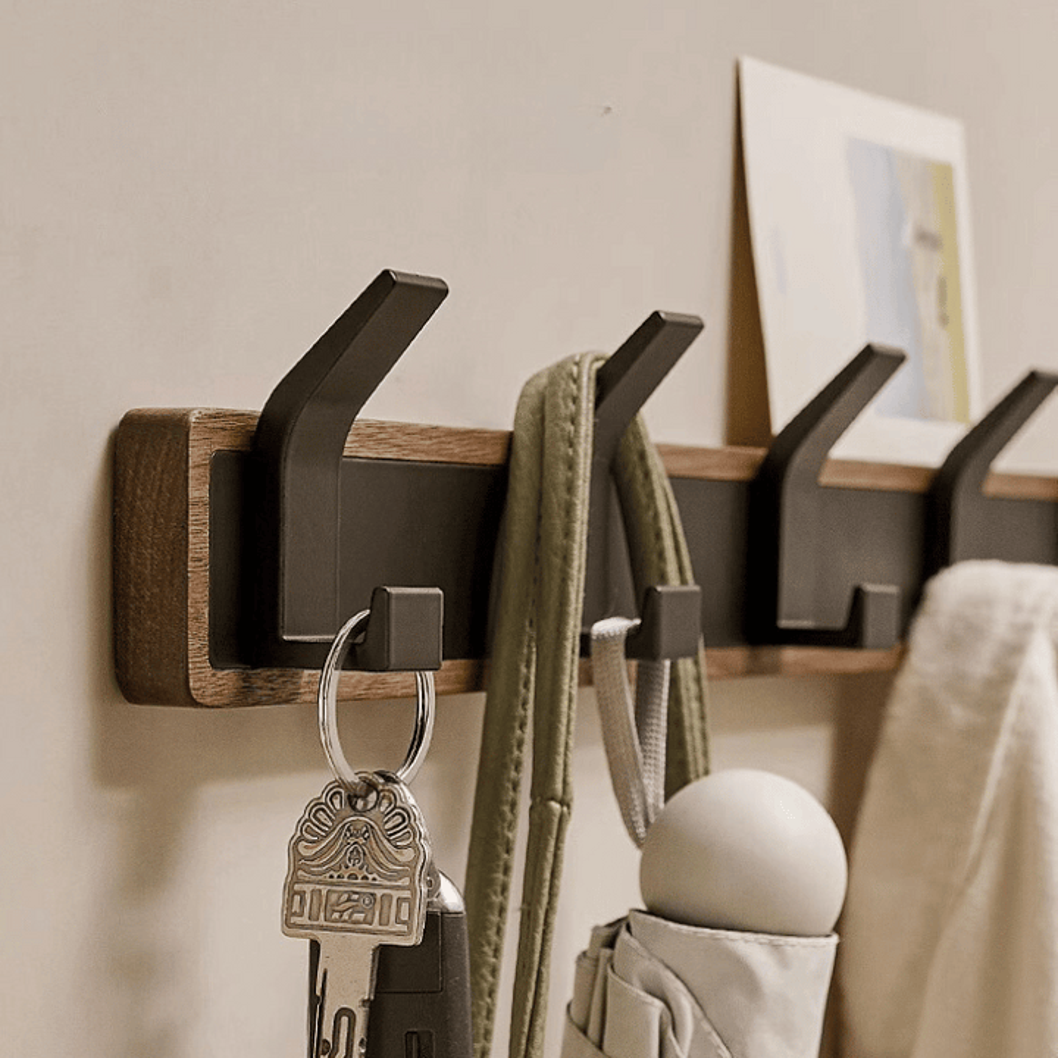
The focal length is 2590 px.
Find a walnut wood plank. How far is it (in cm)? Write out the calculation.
Location: (187, 556)
Edge pixels: (113, 563), (1054, 497)
Size in the image = sqrt((1054 - 113)**2 + (563 - 497)**2) = 943 px
Actual size ~ 19.3 cm
Distance from the camera = focal length * actual size / size in the image = 2590 * 19.3 / 943 = 53.0 cm
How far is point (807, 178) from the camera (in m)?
0.717
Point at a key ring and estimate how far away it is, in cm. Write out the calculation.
Location: (332, 710)
Edge pixels: (335, 637), (403, 782)
Size in the image = sqrt((403 - 335)**2 + (782 - 637)**2) = 160 px
Actual size ~ 3.2 cm
Distance from the camera = focal length * actual size / size in the image = 2590 * 3.2 / 160 = 51.8 cm
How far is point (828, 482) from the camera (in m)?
0.703
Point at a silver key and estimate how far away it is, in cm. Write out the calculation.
Location: (354, 898)
Edge pixels: (331, 1057), (378, 772)
Size in the image = sqrt((378 - 331)**2 + (1057 - 772)**2) = 289 px
Actual size ~ 5.7 cm
Distance from the camera = focal length * actual size / size in the image = 2590 * 5.7 / 289 = 51.1 cm
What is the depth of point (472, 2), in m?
0.615
